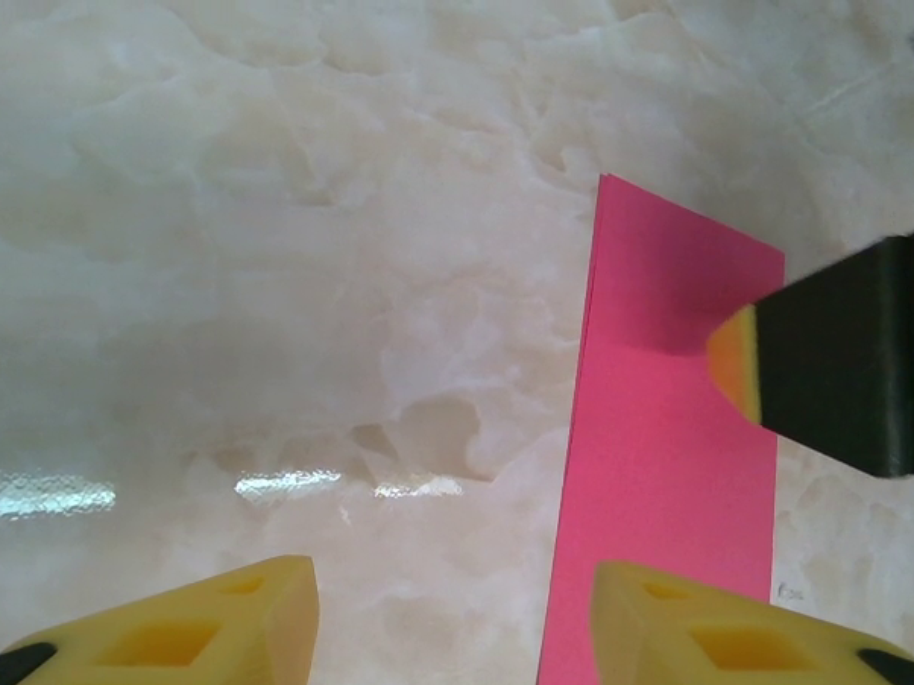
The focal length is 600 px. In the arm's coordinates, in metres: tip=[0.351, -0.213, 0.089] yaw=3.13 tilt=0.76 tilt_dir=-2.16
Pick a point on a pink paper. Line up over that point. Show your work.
Pink paper: at (670, 471)
Where the gripper would land: (323, 536)
Error right in the picture ≈ 0.123 m
Error up in the picture ≈ 0.017 m
Picture right, in the arm's axes = (cos(yaw), sin(yaw)) = (cos(3.13), sin(3.13)) = (-1.000, 0.012)
Picture up, in the arm's axes = (-sin(yaw), cos(yaw)) = (-0.012, -1.000)
Move = error right × picture right + error up × picture up = 0.123 × (-1.000, 0.012) + 0.017 × (-0.012, -1.000) = (-0.123, -0.016) m
Goal = tip + move = (0.351, -0.213) + (-0.123, -0.016) = (0.228, -0.229) m
Length of the move = √((-0.123)² + (-0.016)²) = 0.124 m
Lined up already (within 0.02 m)? 0.124 ≥ 0.02, so no
